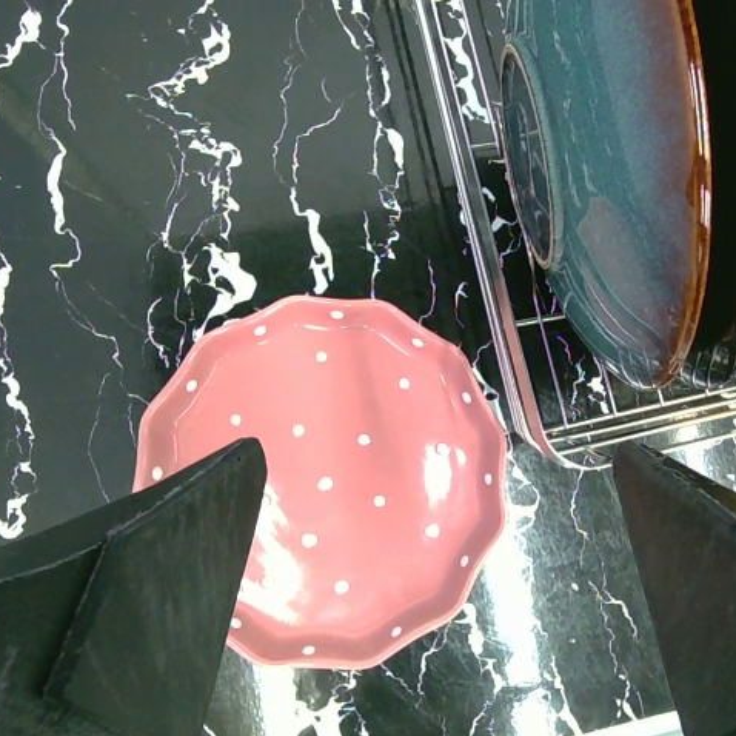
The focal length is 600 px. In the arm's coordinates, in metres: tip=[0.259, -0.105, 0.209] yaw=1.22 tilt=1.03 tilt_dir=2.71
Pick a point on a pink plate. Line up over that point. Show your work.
Pink plate: at (376, 427)
Going straight down, the gripper lands at: (400, 463)
Error right in the picture ≈ -0.014 m
Error up in the picture ≈ 0.020 m
Picture right, in the arm's axes = (cos(yaw), sin(yaw)) = (cos(1.22), sin(1.22)) = (0.344, 0.939)
Picture up, in the arm's axes = (-sin(yaw), cos(yaw)) = (-0.939, 0.344)
Move = error right × picture right + error up × picture up = -0.014 × (0.344, 0.939) + 0.020 × (-0.939, 0.344) = (-0.024, -0.006) m
Target = tip + move = (0.259, -0.105) + (-0.024, -0.006) = (0.235, -0.111) m
Distance to move = √((-0.024)² + (-0.006)²) = 0.025 m
Already lined up (within 0.02 m)? 0.025 ≥ 0.02, so no
